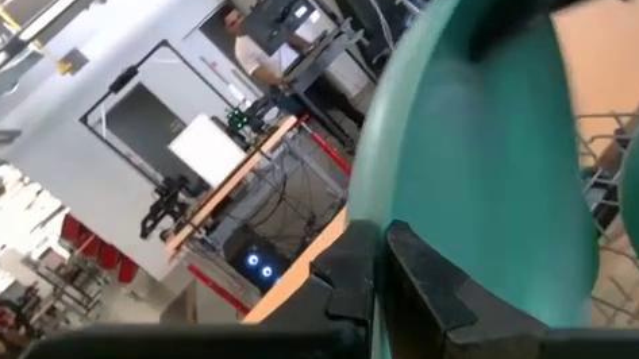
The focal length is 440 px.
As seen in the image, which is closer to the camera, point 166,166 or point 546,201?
point 546,201

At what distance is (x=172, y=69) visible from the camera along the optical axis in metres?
3.773

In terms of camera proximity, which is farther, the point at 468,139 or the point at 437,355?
the point at 468,139

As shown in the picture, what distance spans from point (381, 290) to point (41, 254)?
4.841 meters

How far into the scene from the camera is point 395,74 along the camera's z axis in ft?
0.385

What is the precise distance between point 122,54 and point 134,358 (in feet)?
14.703

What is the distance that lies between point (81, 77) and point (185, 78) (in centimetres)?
99.1

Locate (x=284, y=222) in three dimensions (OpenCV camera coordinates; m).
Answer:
(-0.275, 0.338, 3.531)

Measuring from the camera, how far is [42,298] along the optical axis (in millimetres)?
4100

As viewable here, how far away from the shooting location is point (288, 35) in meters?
3.367

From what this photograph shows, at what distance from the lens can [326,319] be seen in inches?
2.41

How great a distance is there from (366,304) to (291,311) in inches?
0.45

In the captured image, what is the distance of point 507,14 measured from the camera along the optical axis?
0.181 metres

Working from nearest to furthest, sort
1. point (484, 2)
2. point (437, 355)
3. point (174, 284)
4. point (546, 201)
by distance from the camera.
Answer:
point (437, 355) < point (484, 2) < point (546, 201) < point (174, 284)

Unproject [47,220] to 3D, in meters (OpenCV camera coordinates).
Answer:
(-2.511, 0.379, 4.132)

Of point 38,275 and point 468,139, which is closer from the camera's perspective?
point 468,139

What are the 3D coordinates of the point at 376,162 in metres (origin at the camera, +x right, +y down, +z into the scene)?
(0.014, -0.004, 0.108)

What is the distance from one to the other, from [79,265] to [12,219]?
701mm

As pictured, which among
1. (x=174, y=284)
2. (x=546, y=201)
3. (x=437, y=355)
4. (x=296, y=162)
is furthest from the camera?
(x=174, y=284)

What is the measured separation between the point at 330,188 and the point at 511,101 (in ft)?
10.924

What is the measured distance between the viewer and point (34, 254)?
410.3cm

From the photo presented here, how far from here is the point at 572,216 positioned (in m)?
0.223

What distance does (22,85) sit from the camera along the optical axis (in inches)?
152.95
